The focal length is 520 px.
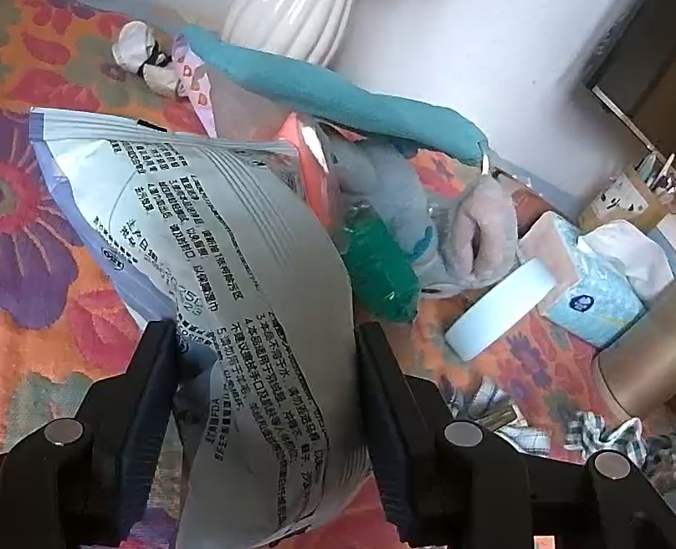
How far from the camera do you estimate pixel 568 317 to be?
37.8 cm

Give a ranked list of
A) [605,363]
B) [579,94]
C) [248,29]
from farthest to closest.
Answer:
[579,94]
[605,363]
[248,29]

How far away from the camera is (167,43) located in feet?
1.075

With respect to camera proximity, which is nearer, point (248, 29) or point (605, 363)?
point (248, 29)

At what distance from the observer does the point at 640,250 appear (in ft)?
1.154

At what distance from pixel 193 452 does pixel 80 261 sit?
0.110m

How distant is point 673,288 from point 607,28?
0.417 m

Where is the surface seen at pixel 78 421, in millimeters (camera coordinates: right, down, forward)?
(-41, 25, 73)

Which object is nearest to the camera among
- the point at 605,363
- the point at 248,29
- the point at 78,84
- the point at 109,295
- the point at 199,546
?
the point at 199,546

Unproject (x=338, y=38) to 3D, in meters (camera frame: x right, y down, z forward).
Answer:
(0.004, -0.168, 0.341)

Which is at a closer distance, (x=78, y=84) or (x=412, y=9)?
(x=78, y=84)

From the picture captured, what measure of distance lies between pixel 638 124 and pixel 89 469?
70.3 centimetres

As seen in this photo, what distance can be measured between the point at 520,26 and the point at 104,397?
603mm

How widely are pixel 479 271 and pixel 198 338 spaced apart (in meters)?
0.153

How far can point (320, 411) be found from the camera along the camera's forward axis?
0.334 ft

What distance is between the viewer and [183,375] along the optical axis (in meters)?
0.102

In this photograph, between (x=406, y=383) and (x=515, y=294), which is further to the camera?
(x=515, y=294)

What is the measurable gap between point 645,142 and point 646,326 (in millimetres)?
386

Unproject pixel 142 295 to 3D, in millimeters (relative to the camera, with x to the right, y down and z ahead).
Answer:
(-41, 5, 103)

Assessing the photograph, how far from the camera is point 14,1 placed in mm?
246

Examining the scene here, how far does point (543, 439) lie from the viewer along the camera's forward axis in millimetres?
231

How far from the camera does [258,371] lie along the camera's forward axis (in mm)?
97

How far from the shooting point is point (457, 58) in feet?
1.773
